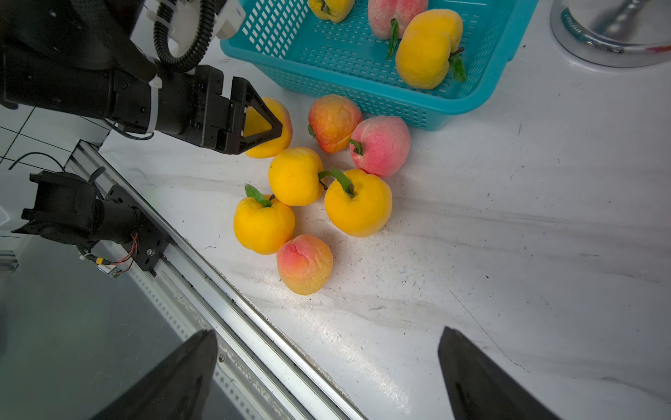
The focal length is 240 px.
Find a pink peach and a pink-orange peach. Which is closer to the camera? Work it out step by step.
Pink peach: at (304, 256), depth ≈ 26.6 cm
Pink-orange peach: at (334, 117), depth ≈ 30.1 cm
Comparison: 26.6 < 30.1
Closer to the camera: pink peach
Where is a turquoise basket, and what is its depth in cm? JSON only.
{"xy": [320, 57], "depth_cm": 40.8}
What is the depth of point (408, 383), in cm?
26.4
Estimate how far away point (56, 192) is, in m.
0.319
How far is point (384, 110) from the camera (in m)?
0.312
